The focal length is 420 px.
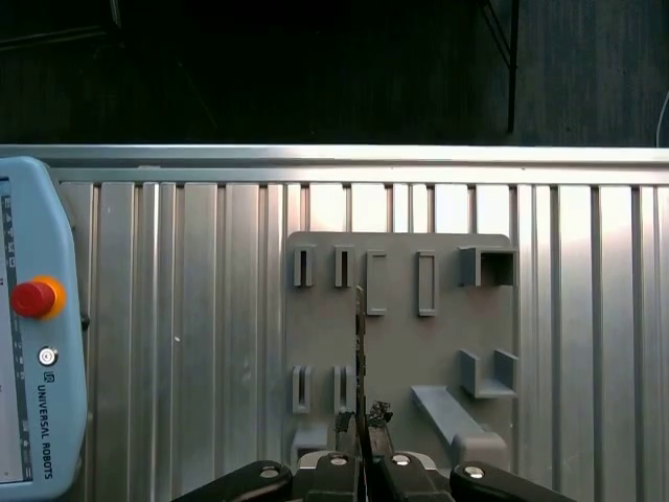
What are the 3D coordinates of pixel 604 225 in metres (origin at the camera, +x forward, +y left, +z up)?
(0.392, -0.260, 0.030)

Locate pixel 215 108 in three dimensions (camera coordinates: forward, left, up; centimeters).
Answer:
(120.4, 34.1, 43.3)

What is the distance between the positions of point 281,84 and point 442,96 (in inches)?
18.58

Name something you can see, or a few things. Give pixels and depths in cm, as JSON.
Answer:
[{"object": "plate", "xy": [402, 345], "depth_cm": 38.1}, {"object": "red stop button", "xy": [32, 298], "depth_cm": 33.0}, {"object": "pale blue control pendant", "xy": [32, 418], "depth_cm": 34.8}]

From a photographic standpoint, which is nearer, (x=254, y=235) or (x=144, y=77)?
(x=254, y=235)

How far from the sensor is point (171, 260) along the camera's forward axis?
1.274 feet

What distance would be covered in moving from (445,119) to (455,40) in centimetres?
24.5

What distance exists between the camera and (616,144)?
120.2cm

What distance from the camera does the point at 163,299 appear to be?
1.269 feet

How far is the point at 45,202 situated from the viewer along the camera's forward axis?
349mm

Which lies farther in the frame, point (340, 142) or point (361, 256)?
point (340, 142)

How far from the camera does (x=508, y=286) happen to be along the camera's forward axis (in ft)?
1.260

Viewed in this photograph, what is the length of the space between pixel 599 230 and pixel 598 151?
2.99 inches

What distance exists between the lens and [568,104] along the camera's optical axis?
1.207 m

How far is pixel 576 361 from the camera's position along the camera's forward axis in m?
0.387

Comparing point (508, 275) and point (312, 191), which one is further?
point (312, 191)

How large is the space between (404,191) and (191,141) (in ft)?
3.209

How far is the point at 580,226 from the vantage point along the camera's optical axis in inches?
15.46
